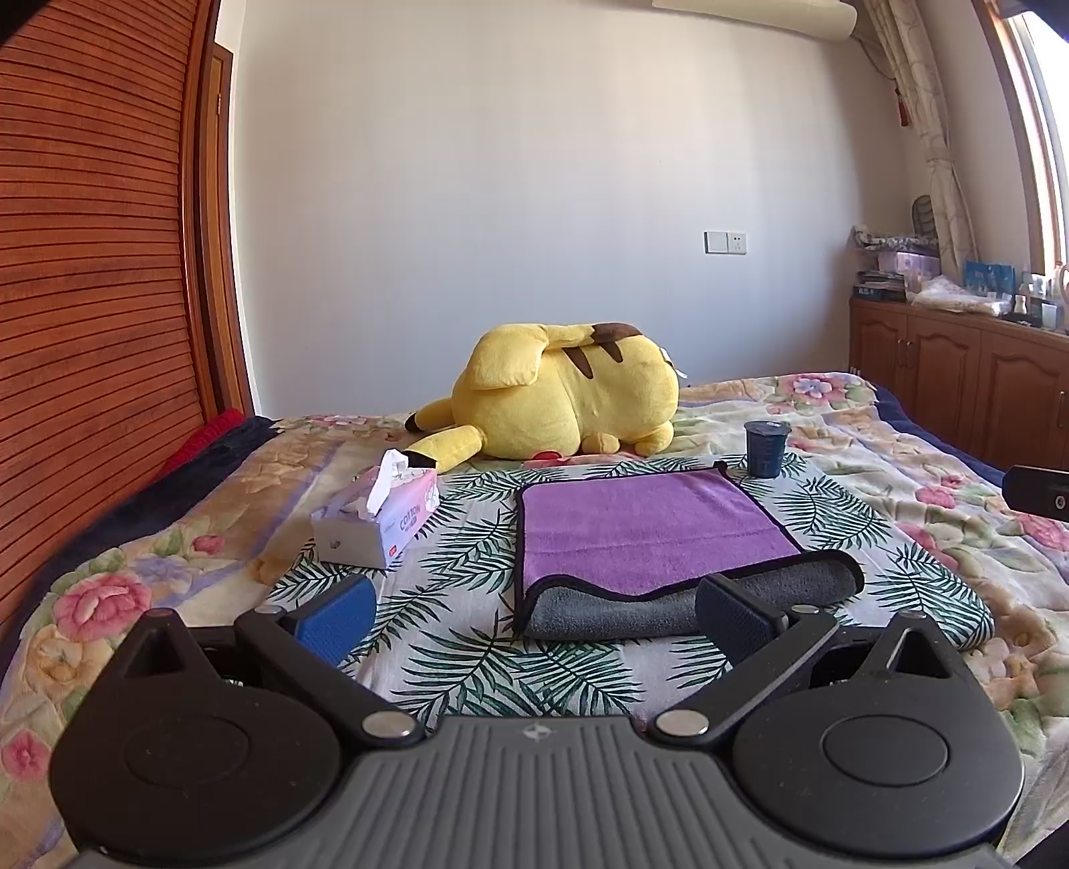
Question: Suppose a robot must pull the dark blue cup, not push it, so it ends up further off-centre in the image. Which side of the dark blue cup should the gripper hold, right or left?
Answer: Right.

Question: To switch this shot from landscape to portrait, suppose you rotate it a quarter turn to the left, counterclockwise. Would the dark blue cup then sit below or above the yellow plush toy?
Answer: Above.

